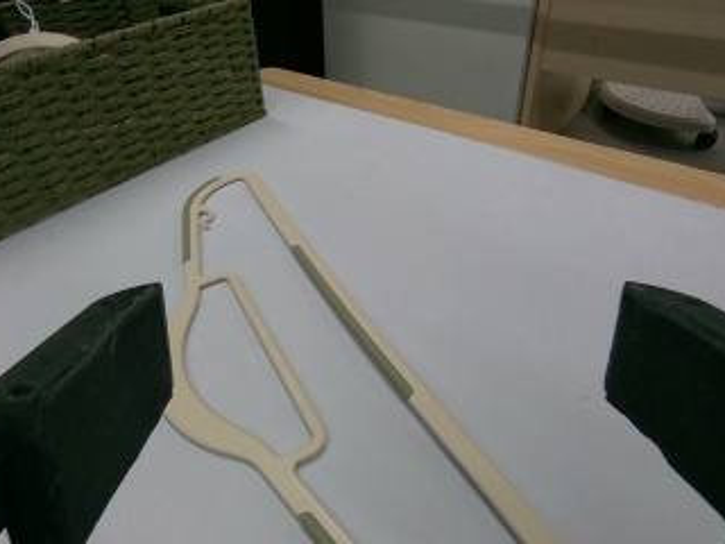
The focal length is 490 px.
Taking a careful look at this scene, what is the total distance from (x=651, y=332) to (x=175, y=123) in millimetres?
465

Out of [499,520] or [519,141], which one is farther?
[519,141]

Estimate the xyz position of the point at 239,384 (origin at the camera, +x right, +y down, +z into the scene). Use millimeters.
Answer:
(-68, 61, 266)

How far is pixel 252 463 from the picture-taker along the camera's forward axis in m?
0.229

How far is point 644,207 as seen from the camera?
1.223ft

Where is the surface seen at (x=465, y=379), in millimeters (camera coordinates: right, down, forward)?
(54, 57, 263)

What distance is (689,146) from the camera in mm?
1667

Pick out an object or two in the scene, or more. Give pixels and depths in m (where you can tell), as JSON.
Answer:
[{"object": "basket", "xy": [69, 125], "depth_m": 0.392}, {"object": "cream hanger", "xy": [239, 329]}]

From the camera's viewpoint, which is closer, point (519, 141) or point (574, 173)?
point (574, 173)

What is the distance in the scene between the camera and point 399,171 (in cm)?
43.5

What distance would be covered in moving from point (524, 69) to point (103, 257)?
138.2 centimetres

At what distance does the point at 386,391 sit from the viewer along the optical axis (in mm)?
259

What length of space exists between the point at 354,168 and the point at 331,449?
0.273m

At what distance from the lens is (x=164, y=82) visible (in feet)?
1.437

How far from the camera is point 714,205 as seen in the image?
0.402 metres

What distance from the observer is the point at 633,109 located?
1678 mm

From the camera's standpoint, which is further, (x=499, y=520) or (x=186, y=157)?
(x=186, y=157)

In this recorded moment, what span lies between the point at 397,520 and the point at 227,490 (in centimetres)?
7.7
